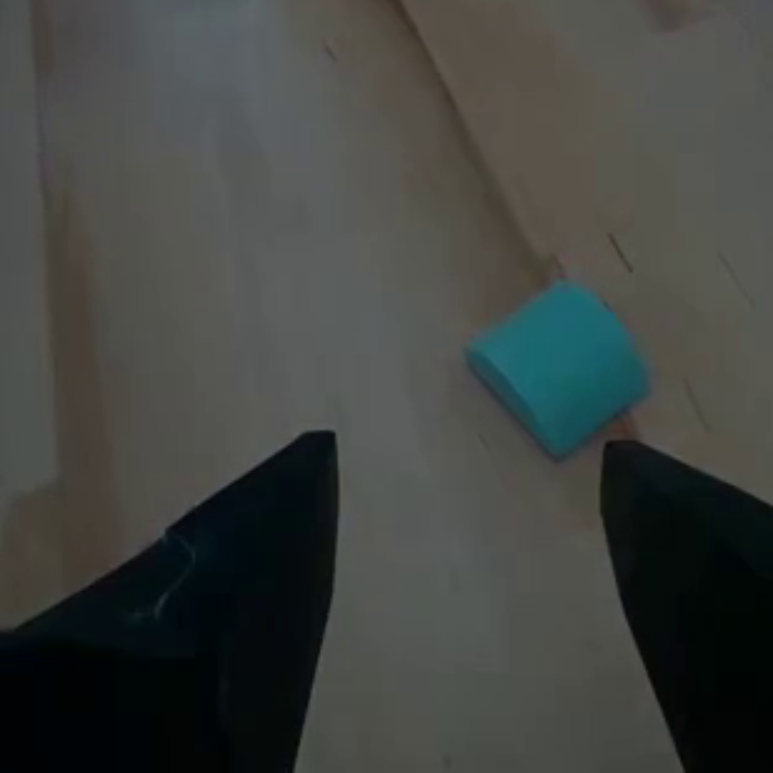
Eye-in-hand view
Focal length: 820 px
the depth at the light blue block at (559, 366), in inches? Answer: 7.3 in.
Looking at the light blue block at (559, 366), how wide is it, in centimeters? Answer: 3.3 cm.
